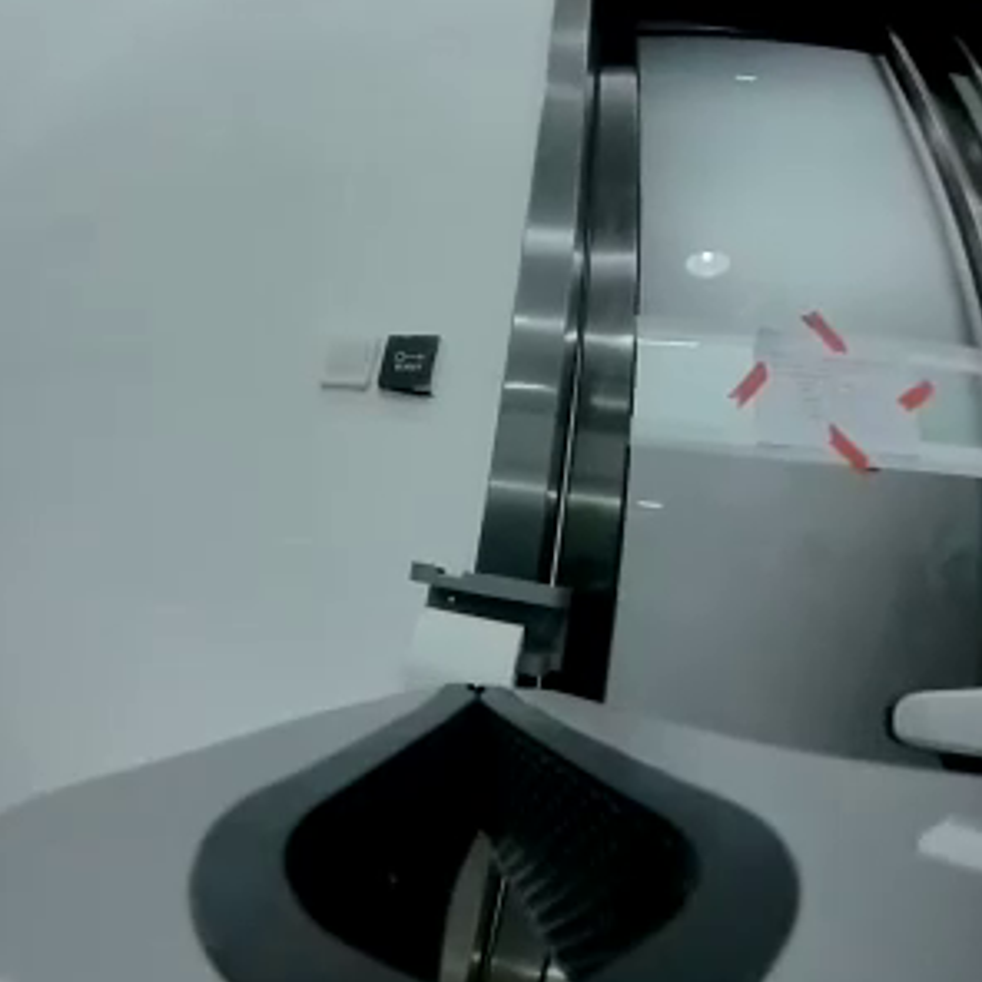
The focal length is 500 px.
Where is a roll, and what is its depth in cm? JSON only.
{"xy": [476, 641], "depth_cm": 45.3}
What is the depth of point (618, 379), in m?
0.837
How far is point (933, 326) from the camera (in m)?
0.727
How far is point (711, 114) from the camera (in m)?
0.976
